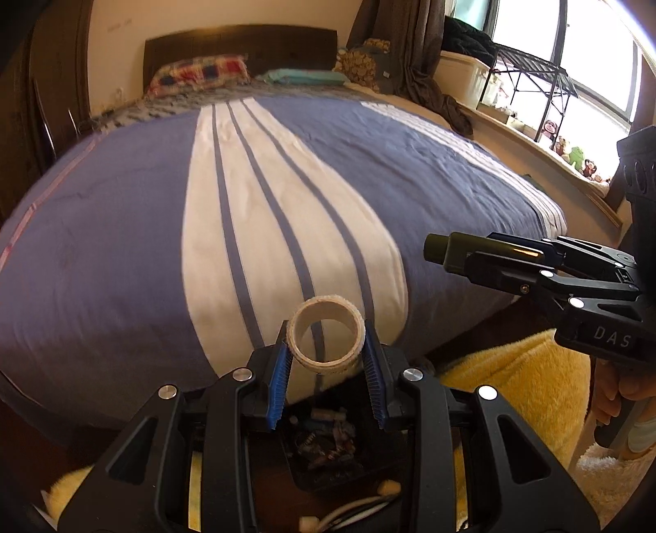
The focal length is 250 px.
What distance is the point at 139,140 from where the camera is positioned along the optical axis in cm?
43.9

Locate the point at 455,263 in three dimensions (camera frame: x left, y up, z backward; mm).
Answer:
(-74, 1, -134)

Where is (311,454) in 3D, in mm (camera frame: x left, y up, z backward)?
(39, -427, -449)

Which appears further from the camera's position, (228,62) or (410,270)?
(228,62)

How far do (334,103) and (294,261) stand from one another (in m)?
0.82

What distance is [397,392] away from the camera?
7.1 cm

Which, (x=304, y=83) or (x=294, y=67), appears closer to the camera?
(x=304, y=83)

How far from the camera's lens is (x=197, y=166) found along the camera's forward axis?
1.083ft

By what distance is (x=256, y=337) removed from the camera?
0.649 feet

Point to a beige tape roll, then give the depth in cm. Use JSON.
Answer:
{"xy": [325, 338], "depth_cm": 22.2}

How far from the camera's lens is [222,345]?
0.19 meters

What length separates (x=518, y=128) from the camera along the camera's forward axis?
942 mm

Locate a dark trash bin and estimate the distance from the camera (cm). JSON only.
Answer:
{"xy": [323, 447], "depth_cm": 46.6}

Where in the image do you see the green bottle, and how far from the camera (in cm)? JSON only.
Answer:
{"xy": [471, 250], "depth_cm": 12.6}

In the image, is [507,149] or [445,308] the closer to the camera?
[445,308]

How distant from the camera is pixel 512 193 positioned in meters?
0.43

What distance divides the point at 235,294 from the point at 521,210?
0.51 metres

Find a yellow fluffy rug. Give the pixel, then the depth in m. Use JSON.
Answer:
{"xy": [516, 393], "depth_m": 0.265}

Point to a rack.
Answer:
[529, 82]

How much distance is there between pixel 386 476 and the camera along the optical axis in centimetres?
42.2

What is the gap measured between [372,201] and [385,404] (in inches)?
9.78

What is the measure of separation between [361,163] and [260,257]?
9.65 inches
